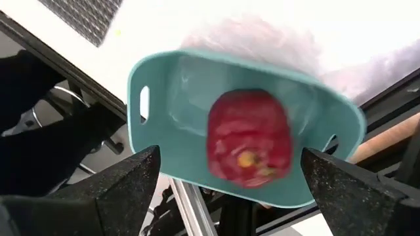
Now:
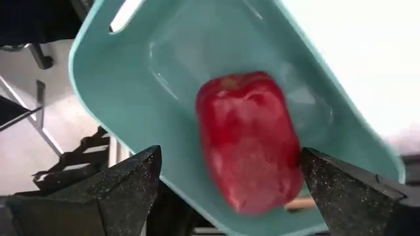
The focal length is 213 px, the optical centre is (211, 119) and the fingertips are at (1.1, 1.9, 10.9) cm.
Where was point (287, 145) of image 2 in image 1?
[279, 132]
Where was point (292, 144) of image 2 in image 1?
[285, 133]
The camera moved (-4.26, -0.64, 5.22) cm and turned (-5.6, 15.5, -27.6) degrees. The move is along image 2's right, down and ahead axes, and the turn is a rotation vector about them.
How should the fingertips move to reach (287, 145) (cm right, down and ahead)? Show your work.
In image 1: (279, 132)
Lens distortion: small
Without the rotation = (279, 132) rotated by (5.6, -15.5, 27.6) degrees = (213, 127)
Parallax in x = 213 − 287 = -74 px
Pixels from centre = 213 − 211 = 2 px
Depth = (focal length × move right − pixels from centre × move ahead) / parallax = (213 × (-4.26) − 2 × 5.22) / (-74) = (-907.38 − 10.44) / (-74) = -917.82 / (-74) = 12.4 cm
Right of the camera = (x − centre x) × depth / focal length = (287 − 211) × 12.4 / 213 = 4.4 cm
Down from the camera = (y − centre y) × depth / focal length = (145 − 119) × 12.4 / 213 = 1.5 cm
From the fingertips = (right, down, depth) − fingertips = (4.4, 1.5, 12.4) − (1.1, 1.9, 10.9) = (3.3, -0.4, 1.5) cm
Between the fingers? maybe
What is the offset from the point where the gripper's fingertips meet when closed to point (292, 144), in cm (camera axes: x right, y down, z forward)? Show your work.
In image 1: (285, 133)
Lens distortion: small
Without the rotation = (285, 133) rotated by (5.6, -15.5, 27.6) degrees = (217, 130)
Parallax in x = 217 − 292 = -75 px
Pixels from centre = 217 − 211 = 6 px
Depth = (focal length × move right − pixels from centre × move ahead) / parallax = (213 × (-4.26) − 6 × 5.22) / (-75) = (-907.38 − 31.32) / (-75) = -938.7 / (-75) = 12.5 cm
Right of the camera = (x − centre x) × depth / focal length = (292 − 211) × 12.5 / 213 = 4.8 cm
Down from the camera = (y − centre y) × depth / focal length = (144 − 119) × 12.5 / 213 = 1.5 cm
From the fingertips = (right, down, depth) − fingertips = (4.8, 1.5, 12.5) − (1.1, 1.9, 10.9) = (3.7, -0.4, 1.6) cm
Between the fingers? no
